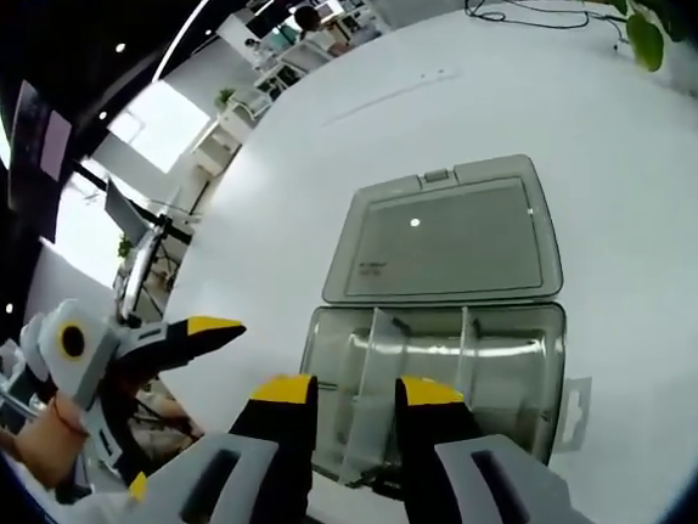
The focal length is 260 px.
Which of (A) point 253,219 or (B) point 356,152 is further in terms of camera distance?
(A) point 253,219

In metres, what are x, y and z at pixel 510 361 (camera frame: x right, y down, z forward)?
(0.100, 0.062, 0.129)

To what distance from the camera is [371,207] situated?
0.737 ft

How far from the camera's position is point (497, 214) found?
0.154 m

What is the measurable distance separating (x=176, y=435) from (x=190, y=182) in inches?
194.39

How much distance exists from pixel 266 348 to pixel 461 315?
8.28 inches

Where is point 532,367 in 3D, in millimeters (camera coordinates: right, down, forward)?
(111, 65, 118)

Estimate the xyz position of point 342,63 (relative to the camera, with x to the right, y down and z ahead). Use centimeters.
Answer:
(-2.9, -67.1, 68.3)

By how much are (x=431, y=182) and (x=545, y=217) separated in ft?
0.323

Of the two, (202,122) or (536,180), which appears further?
(202,122)

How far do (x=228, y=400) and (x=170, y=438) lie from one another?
534 millimetres

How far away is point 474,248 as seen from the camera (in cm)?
15.4

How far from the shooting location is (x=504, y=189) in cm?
15.9

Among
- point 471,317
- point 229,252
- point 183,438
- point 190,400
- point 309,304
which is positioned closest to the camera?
point 471,317

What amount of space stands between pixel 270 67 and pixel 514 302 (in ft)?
14.565

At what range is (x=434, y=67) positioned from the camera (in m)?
0.343

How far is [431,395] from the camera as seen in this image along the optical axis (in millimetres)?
88

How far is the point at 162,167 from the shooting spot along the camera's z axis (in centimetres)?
369.3

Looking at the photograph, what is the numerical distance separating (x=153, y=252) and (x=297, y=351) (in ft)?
2.144

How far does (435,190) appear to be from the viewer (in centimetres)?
19.6

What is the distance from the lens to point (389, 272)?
0.599 feet

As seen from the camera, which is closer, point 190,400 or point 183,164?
point 190,400

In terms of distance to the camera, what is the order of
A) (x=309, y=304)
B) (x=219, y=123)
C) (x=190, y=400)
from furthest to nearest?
(x=219, y=123), (x=190, y=400), (x=309, y=304)
